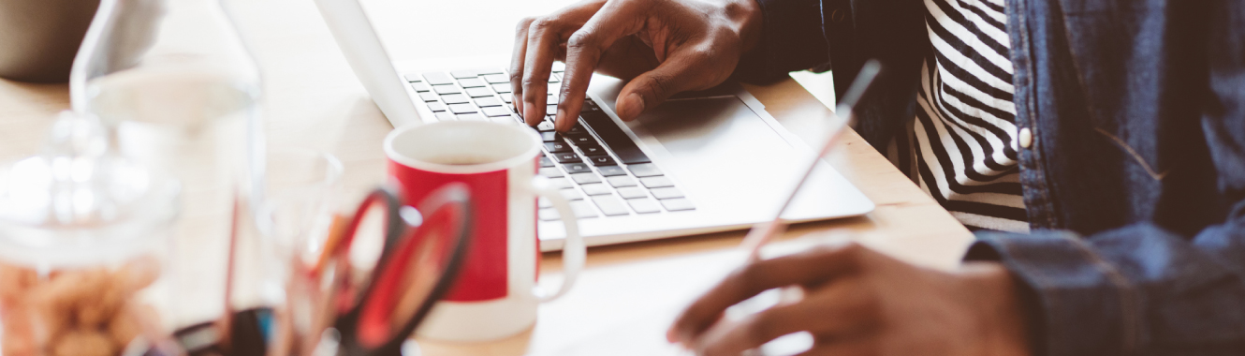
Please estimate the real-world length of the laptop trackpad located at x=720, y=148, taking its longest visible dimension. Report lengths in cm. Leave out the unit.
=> 12
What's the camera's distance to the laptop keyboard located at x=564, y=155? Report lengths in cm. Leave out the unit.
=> 83
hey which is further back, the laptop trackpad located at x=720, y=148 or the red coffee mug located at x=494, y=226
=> laptop trackpad
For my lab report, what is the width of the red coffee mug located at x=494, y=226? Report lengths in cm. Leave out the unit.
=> 8
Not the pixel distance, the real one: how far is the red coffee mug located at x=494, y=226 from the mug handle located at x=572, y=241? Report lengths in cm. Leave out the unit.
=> 4
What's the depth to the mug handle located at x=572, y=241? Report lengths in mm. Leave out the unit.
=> 584
